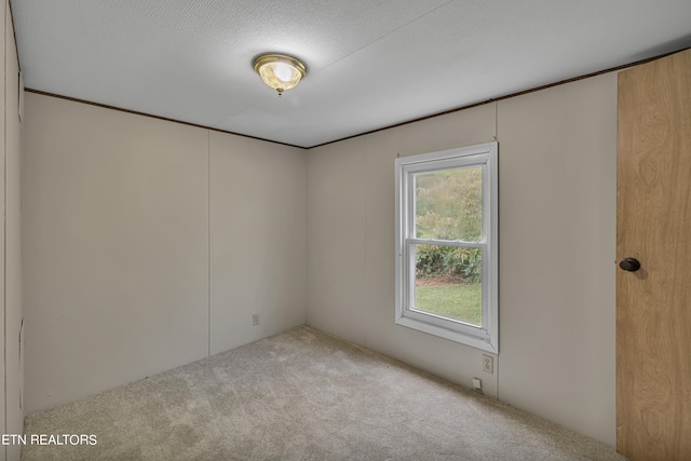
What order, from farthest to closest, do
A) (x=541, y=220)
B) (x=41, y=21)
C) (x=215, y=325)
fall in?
(x=215, y=325)
(x=541, y=220)
(x=41, y=21)

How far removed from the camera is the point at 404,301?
9.80 feet

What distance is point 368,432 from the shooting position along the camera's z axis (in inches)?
79.3

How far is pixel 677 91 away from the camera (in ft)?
5.15

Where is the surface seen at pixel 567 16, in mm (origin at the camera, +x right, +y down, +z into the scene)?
(949, -914, 1387)

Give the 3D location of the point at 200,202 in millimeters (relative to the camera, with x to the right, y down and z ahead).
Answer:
(-1334, -258, 2980)

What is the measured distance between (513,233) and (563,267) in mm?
364

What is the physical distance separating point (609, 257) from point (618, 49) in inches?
43.9

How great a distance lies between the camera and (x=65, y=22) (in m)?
1.42

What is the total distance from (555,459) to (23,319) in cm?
332

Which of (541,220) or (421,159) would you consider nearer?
(541,220)

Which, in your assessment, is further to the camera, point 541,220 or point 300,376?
point 300,376

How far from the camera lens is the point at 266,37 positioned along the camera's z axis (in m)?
1.54

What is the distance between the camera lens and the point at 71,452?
1.83 metres

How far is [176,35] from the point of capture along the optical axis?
1.51 metres

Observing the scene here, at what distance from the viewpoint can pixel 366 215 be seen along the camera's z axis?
3256 mm

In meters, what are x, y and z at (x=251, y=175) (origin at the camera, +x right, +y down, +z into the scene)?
(-0.98, -0.57, 3.37)

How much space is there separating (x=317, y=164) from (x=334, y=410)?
252 centimetres

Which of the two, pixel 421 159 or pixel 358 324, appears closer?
pixel 421 159

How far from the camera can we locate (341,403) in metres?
2.33

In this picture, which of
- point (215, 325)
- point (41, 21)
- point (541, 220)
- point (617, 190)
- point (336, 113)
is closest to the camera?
point (41, 21)

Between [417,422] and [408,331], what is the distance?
874mm

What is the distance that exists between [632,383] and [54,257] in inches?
143
